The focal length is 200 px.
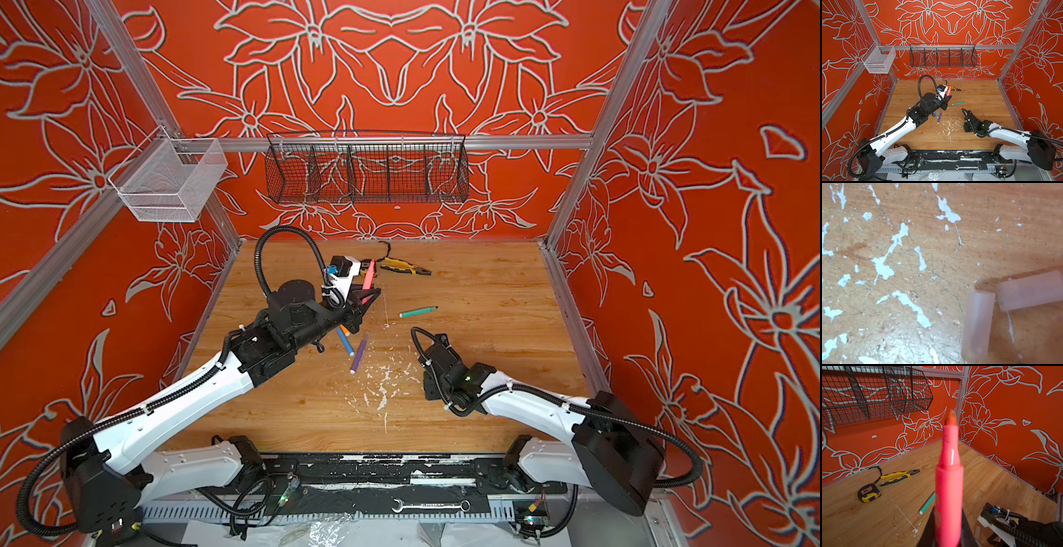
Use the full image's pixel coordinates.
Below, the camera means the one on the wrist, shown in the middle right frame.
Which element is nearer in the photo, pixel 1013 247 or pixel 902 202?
pixel 1013 247

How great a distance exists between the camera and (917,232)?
0.14 m

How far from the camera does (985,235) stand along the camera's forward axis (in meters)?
0.12

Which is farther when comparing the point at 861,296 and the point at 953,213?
the point at 861,296

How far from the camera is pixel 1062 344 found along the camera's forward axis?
4.30 inches

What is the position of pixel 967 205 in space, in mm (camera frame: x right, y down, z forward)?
(16, -40, 125)

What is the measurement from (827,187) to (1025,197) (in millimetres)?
137

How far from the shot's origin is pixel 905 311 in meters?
0.14

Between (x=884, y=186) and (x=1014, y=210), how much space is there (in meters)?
0.09

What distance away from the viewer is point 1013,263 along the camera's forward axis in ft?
0.38

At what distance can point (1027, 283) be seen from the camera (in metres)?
0.11

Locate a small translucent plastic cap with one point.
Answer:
(977, 325)

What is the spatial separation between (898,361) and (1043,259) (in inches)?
4.31

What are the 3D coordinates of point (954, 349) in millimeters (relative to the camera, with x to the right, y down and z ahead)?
(9, 44, 130)

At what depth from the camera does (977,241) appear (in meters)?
0.12

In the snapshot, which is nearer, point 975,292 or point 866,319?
point 975,292

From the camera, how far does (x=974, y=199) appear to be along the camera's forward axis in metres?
0.12

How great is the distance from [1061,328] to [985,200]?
8.4 cm
